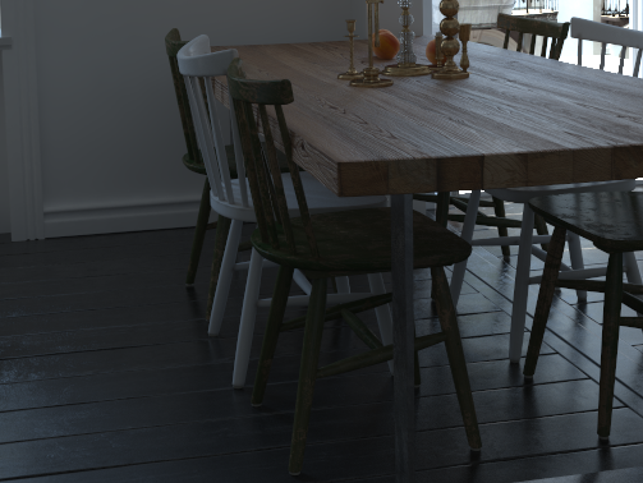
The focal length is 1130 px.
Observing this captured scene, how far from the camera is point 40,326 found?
330 centimetres

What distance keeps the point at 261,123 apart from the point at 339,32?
1.91m

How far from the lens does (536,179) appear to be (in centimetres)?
203

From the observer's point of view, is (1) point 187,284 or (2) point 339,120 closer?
(2) point 339,120

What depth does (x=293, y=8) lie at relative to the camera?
14.0ft

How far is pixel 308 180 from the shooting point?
3081mm

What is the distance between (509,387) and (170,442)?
843mm

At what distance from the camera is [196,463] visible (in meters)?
2.48

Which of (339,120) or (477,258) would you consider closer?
(339,120)

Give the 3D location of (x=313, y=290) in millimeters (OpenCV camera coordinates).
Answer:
(-17, 99, 2398)

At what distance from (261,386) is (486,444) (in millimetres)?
531

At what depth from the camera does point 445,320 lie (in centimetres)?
248

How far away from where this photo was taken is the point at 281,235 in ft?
8.31

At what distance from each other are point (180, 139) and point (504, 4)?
2.58m

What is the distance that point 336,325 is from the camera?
3293mm

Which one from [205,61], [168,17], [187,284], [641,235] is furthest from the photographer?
[168,17]

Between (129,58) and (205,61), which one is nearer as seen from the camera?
(205,61)

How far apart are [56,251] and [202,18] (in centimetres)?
102

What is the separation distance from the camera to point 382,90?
2.82 m

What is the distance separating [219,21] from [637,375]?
82.1 inches

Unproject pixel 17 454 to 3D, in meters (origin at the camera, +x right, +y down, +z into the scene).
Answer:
(-0.66, 0.46, 2.52)

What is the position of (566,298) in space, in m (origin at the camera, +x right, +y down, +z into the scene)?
(0.73, 0.16, 3.51)

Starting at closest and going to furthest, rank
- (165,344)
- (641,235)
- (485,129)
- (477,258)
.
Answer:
1. (485,129)
2. (641,235)
3. (165,344)
4. (477,258)
